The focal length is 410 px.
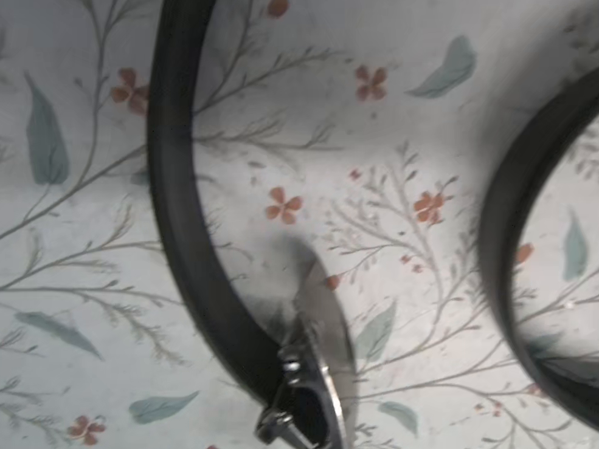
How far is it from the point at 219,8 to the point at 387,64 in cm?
5.9

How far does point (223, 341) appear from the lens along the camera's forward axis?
0.523ft

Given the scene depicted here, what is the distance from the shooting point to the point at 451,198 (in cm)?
15.8

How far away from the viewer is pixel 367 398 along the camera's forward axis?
0.184 meters

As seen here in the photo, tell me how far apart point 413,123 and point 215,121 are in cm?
7.2

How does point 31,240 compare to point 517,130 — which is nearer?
point 517,130

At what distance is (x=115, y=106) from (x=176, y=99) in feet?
0.090

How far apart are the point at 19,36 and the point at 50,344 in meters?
0.109

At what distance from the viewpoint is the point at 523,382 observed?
175mm

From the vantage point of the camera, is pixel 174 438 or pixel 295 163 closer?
pixel 295 163

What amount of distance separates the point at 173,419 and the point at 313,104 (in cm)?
14.4

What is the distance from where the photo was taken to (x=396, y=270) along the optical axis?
167 mm

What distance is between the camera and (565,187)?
151mm

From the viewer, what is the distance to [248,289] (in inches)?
6.92

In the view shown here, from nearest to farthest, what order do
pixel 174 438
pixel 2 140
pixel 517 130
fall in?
pixel 517 130, pixel 2 140, pixel 174 438

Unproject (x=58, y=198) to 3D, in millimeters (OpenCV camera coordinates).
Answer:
(-86, -8, 173)

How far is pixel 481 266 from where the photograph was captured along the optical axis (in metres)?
0.159

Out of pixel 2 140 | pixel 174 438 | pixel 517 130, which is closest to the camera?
pixel 517 130

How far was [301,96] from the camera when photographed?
6.08 inches

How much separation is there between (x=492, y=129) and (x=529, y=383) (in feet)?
0.377

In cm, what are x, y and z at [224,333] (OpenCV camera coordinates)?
(-2.7, 3.9, 16.2)

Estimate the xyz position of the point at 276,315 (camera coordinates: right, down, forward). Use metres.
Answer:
(-0.008, 0.037, 0.178)

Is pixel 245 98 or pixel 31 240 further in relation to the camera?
pixel 31 240
